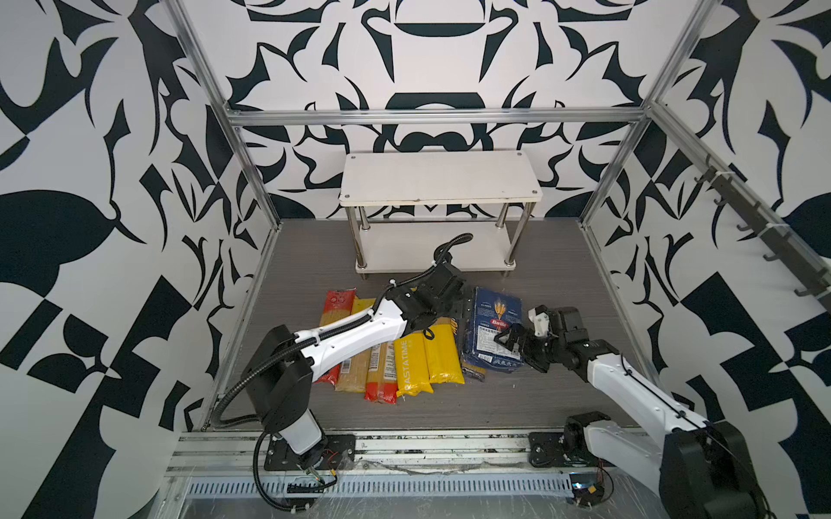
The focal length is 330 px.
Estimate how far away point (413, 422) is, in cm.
79.9
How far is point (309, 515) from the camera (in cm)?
67.7
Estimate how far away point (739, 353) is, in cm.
68.1
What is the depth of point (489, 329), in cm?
86.2
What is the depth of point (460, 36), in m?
0.800
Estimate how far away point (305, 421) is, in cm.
56.7
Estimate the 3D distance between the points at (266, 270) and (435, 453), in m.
0.775
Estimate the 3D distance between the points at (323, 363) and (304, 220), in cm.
90.7
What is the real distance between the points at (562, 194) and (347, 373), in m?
0.943
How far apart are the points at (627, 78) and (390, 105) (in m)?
0.652
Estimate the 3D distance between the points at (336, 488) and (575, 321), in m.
0.627
